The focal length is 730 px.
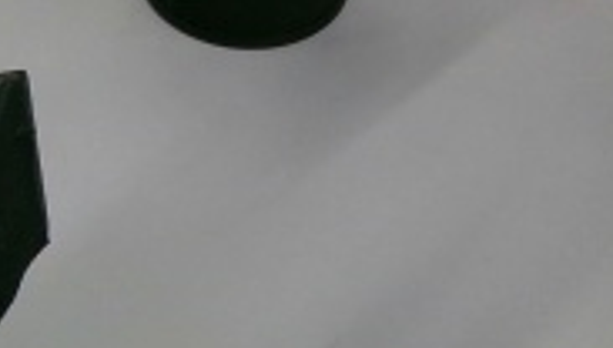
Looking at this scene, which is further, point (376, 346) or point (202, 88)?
point (202, 88)

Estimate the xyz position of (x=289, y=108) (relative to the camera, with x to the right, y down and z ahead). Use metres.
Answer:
(-0.005, -0.023, 0.255)

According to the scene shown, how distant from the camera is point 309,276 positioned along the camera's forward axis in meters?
0.221

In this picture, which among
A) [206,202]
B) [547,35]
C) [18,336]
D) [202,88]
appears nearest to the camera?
[18,336]

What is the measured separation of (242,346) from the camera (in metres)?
0.208

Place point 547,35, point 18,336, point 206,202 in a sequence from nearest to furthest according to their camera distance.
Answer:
point 18,336 → point 206,202 → point 547,35

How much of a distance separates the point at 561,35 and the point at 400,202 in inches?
4.48

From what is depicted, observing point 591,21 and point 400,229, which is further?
point 591,21

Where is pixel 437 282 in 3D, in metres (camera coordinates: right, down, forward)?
(0.040, 0.033, 0.225)

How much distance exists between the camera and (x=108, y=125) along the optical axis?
0.799 feet

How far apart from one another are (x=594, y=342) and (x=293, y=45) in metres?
0.145

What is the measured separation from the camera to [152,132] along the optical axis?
0.244 m

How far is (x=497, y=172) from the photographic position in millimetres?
250

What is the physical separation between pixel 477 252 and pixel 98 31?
6.07 inches

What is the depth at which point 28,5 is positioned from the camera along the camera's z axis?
0.880 ft

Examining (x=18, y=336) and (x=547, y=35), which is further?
(x=547, y=35)

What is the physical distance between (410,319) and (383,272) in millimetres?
16

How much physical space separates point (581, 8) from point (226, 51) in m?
0.156

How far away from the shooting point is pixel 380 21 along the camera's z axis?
0.933 feet

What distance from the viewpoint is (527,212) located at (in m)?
0.243

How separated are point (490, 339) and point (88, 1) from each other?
0.608 ft

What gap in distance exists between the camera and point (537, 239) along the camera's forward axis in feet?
0.779

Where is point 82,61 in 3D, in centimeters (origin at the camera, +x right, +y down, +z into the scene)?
(-7.8, -4.0, 25.7)
